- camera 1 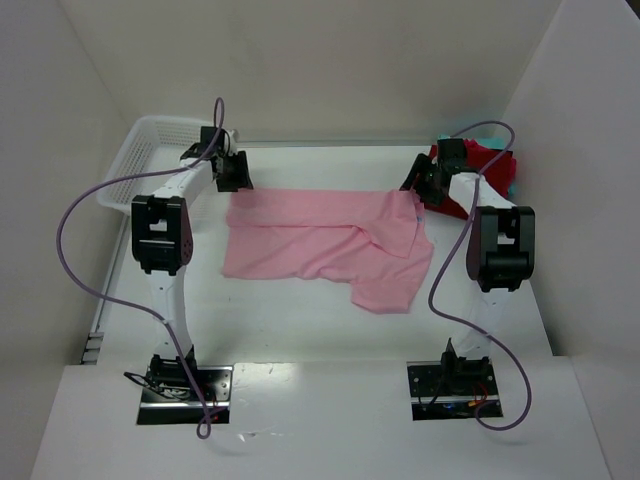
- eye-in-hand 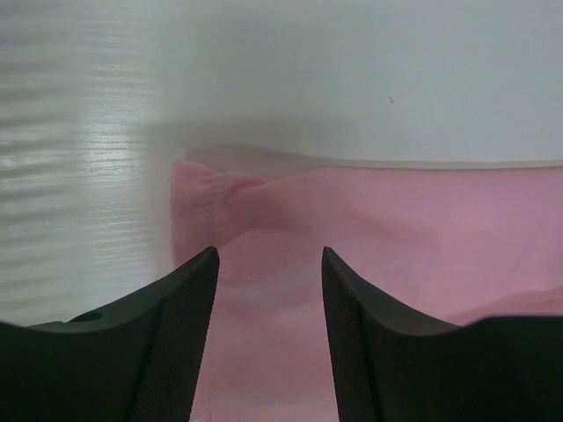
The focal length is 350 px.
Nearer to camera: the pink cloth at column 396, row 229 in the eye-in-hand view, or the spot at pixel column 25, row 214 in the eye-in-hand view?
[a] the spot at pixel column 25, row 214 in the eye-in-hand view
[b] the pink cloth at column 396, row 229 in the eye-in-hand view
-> [a]
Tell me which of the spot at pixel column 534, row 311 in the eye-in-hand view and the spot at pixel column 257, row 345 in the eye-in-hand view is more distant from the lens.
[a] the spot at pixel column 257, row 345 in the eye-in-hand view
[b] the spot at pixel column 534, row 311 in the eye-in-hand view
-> [b]
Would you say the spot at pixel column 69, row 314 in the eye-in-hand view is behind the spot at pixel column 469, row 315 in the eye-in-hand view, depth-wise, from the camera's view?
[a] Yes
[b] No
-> [b]
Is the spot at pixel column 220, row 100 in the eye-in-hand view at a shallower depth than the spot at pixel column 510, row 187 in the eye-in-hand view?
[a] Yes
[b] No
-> [a]
